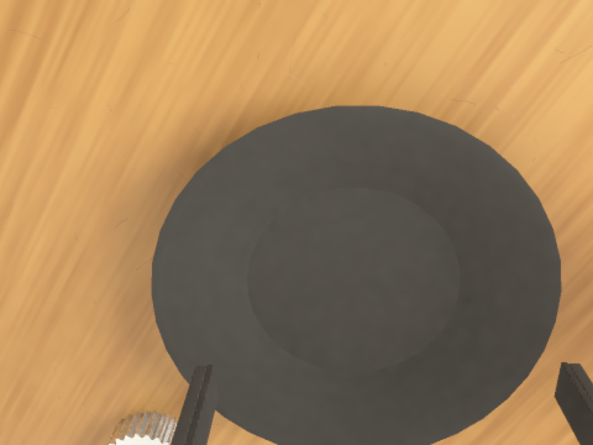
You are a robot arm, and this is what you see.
<question>Range to the plate at pixel [357, 278] (centimetres)? Just the number.</question>
<answer>20.3</answer>
<question>What's the 3D distance the plate at pixel [357, 278] to the spot at [33, 375] (centimetres)? Just the number.</question>
<answer>14.1</answer>
<question>I'd like to know the distance between the spot at [147, 325] and the spot at [446, 58]. (in centimetres) Just the number.</question>
<answer>14.8</answer>
<question>Now determine: the spot at [446, 58] or the spot at [447, 309], which is farther from the camera?</question>
<answer>spot at [447, 309]</answer>
<question>What is the distance between the spot at [509, 135] and the spot at [447, 309], measured point to point (centimetres)? Just the number.</question>
<answer>6.7</answer>
<question>Is it the spot at [493, 127] or the spot at [147, 325] that's closer to the camera?</question>
<answer>spot at [493, 127]</answer>
